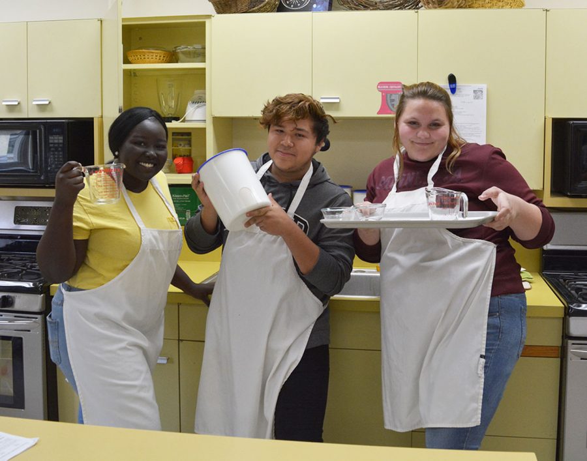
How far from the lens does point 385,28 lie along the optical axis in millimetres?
2789

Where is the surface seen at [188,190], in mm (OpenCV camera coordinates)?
(-513, -198, 3236)

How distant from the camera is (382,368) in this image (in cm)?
207

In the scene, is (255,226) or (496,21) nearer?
(255,226)

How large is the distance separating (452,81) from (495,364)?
1.33 metres

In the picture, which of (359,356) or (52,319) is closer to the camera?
(52,319)

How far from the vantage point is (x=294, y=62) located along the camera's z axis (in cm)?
287

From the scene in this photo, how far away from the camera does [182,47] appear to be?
3141mm

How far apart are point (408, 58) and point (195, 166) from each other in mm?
1178

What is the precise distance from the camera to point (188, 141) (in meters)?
3.29

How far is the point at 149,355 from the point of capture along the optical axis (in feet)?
6.61

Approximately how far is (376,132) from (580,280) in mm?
1154

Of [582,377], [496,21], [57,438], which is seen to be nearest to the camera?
[57,438]

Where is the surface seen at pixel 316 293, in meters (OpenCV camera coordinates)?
(0.07, 0.19, 2.05)

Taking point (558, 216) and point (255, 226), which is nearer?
point (255, 226)

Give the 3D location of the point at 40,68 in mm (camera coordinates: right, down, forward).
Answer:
(-1185, -760, 3088)

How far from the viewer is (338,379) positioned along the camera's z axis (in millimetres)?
2461

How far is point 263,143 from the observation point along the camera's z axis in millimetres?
3326

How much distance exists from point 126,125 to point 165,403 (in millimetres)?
1188

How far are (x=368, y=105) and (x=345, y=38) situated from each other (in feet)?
1.00

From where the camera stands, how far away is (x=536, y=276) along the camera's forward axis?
2914 millimetres

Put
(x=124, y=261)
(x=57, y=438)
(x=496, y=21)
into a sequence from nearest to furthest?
(x=57, y=438), (x=124, y=261), (x=496, y=21)

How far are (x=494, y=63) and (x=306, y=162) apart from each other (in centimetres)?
119
